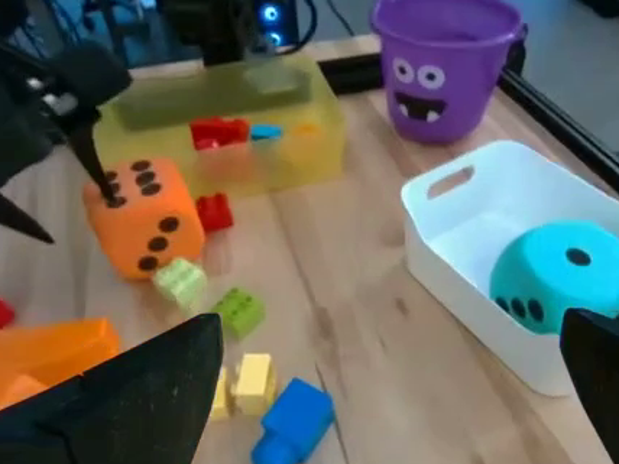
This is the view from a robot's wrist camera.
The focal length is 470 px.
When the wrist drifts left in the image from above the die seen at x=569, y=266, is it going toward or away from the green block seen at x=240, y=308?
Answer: toward
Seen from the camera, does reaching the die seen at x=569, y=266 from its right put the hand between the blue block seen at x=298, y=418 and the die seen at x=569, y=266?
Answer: no
